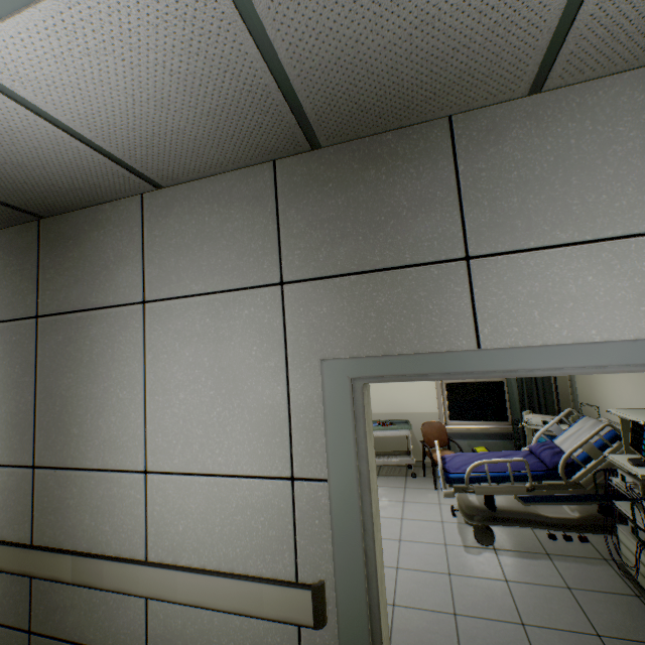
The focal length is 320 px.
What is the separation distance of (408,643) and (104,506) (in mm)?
2424

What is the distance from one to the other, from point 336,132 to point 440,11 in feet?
2.06

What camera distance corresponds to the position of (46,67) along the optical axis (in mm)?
1144

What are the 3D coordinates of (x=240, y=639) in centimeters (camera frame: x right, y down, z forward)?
(-42, 161, 164)

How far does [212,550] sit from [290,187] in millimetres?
1992

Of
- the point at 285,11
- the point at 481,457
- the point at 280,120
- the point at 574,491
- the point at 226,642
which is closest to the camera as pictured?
the point at 285,11

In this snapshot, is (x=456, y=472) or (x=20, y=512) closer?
(x=20, y=512)

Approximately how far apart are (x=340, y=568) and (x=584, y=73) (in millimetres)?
2385

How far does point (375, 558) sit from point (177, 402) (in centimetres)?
129

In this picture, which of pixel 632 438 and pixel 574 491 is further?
pixel 574 491

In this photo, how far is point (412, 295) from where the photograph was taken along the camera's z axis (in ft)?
5.00

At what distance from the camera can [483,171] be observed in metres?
1.48

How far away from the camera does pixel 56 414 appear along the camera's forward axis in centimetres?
211

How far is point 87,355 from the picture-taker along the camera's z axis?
6.81 feet

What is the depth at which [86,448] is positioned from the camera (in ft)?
6.62

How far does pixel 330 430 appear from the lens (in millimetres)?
1554

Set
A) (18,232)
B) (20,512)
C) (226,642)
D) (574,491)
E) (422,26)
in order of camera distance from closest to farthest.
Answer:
(422,26) < (226,642) < (20,512) < (18,232) < (574,491)

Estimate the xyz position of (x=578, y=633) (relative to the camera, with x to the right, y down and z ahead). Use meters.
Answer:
(1.94, 2.35, 2.43)

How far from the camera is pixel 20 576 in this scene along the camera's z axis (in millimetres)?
2090

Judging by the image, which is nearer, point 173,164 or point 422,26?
point 422,26

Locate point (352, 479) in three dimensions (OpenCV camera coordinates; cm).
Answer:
(14, 73, 151)

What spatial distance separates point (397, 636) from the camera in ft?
8.23

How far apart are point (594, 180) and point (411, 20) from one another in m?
0.98
